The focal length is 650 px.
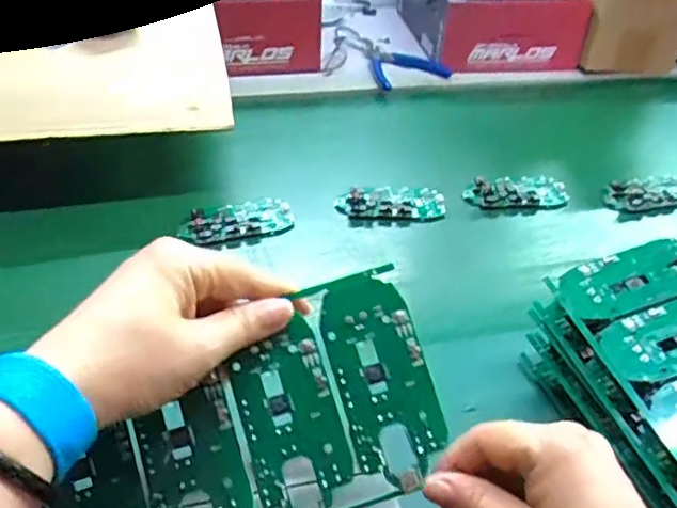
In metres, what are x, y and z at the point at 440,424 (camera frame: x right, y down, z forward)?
(0.050, 0.083, 0.318)

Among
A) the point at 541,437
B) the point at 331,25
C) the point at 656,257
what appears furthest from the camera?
the point at 331,25

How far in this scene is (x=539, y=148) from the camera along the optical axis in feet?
2.591

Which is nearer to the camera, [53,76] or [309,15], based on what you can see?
[53,76]

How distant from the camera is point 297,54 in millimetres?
770

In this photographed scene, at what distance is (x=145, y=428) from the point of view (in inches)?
11.99

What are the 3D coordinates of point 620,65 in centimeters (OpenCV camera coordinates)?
(33.4, -22.3, 77.1)

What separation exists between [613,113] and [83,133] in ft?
2.006

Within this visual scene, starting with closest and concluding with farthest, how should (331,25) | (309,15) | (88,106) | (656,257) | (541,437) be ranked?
(541,437), (656,257), (88,106), (309,15), (331,25)

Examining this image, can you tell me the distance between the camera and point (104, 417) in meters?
0.246

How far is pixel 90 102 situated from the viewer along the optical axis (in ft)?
1.804

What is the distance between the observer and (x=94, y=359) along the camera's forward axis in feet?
0.807

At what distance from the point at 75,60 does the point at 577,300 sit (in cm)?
45.8

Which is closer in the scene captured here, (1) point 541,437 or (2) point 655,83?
(1) point 541,437

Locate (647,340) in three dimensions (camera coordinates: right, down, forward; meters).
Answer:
(0.181, 0.051, 0.382)

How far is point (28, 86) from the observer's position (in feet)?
1.790

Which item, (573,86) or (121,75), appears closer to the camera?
(121,75)

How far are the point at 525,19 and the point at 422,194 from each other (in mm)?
326

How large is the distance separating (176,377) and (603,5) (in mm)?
706

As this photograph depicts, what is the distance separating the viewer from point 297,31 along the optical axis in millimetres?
760

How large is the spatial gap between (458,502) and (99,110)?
0.426 m

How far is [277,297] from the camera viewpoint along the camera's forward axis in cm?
31.5

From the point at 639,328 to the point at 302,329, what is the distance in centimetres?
21.0
